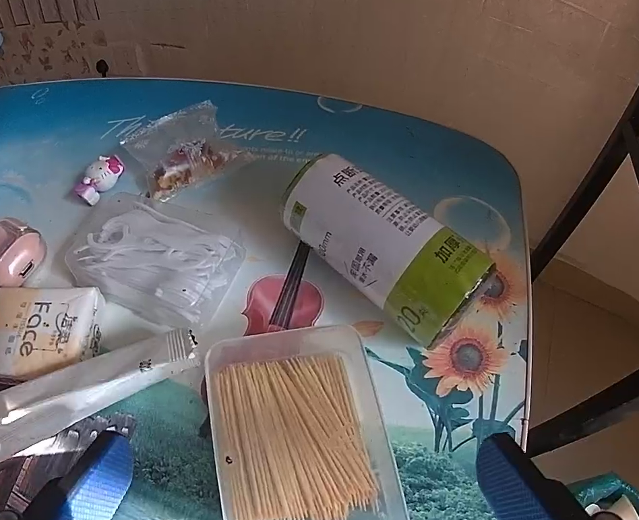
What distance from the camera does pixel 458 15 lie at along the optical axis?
0.553m

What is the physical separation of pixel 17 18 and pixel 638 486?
1985mm

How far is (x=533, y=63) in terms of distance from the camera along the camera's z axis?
55.6 centimetres

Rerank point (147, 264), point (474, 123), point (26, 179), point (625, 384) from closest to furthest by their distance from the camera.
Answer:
1. point (147, 264)
2. point (26, 179)
3. point (625, 384)
4. point (474, 123)

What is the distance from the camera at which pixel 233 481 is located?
0.141 m

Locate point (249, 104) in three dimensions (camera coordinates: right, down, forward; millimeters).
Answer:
(-53, -123, 305)

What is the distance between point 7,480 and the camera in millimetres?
129

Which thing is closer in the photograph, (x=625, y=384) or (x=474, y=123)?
(x=625, y=384)

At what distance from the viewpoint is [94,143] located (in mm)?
275

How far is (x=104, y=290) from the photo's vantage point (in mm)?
181

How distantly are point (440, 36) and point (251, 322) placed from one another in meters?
0.617

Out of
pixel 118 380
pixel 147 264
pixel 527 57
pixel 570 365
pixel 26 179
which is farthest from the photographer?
pixel 570 365

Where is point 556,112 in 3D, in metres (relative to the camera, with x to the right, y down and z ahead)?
(0.409, -0.269, 0.600)

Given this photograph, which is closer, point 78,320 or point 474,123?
point 78,320

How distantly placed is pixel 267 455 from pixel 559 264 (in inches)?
34.88

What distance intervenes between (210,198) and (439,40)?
1.834 feet

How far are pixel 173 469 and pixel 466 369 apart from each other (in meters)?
0.139

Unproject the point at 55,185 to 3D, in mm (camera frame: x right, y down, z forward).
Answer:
(-184, -58, 246)

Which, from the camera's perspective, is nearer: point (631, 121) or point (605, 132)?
point (631, 121)

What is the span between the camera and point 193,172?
238mm

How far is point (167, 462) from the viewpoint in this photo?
0.480 ft

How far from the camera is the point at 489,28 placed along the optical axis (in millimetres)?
546

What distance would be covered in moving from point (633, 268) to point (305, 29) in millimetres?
841
